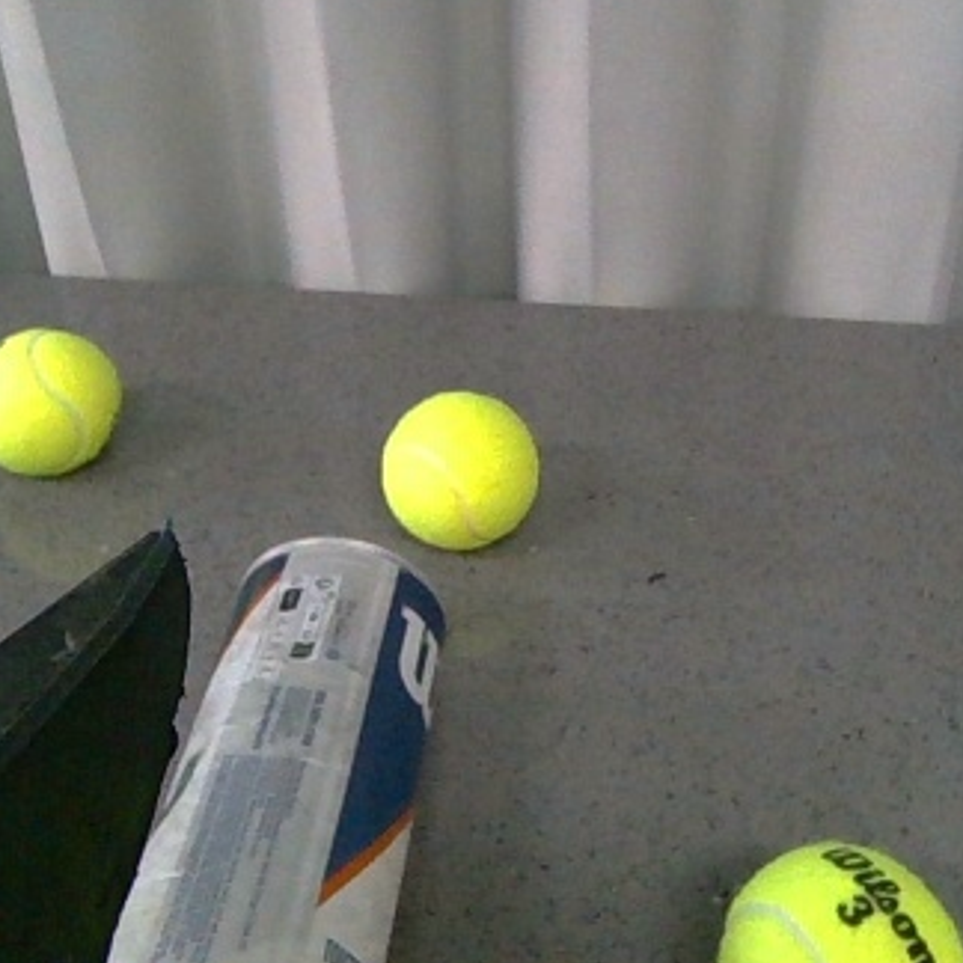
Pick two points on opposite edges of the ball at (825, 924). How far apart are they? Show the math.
Real size: about 6.1 cm
Opposite edges: (726, 924), (955, 924)
Apparent size = 955 - 726 = 229 px
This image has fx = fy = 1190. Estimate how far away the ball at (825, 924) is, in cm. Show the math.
Distance = focal length * real size / apparent size = 1190 * 6.1 / 229 = 31.7 cm
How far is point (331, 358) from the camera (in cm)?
65.8
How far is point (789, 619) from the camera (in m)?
0.488
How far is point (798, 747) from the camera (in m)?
0.432
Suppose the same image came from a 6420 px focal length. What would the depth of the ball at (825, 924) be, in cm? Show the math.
Distance = focal length * real size / apparent size = 6420 * 6.1 / 229 = 171.0 cm
